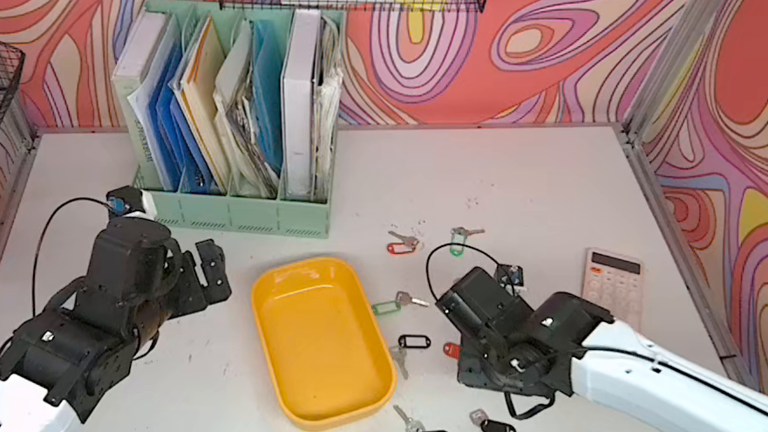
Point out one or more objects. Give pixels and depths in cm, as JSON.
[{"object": "documents and folders", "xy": [219, 107], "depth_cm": 94.7}]
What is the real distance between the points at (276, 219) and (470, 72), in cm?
45.8
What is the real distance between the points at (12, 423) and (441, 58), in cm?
92.9
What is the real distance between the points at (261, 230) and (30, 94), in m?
0.525
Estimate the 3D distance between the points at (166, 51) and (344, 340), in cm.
52.8
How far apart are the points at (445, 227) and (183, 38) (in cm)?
52.5
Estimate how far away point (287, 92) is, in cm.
93.6
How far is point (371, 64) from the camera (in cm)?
116.4
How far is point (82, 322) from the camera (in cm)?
55.4
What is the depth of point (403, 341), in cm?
94.6
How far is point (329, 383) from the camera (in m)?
0.919
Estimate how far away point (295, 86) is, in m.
0.931
